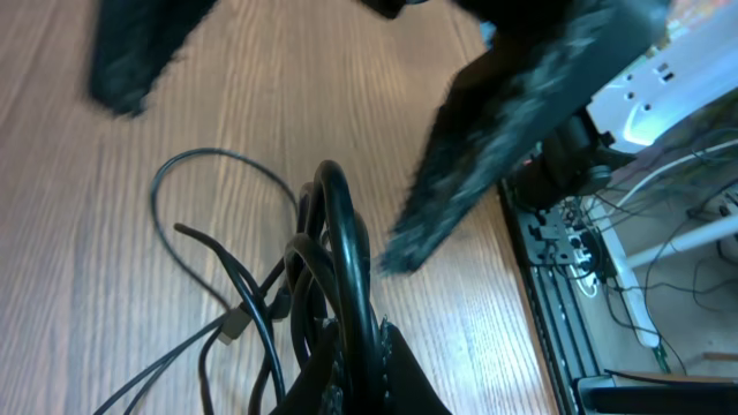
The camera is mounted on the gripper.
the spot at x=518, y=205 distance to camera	483 mm
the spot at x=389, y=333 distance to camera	84 mm
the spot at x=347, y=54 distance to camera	562 mm
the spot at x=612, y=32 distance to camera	78 mm
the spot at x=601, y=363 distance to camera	425 mm
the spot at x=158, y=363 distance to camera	328 mm
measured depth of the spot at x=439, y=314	420 mm
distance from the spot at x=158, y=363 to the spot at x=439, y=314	281 mm
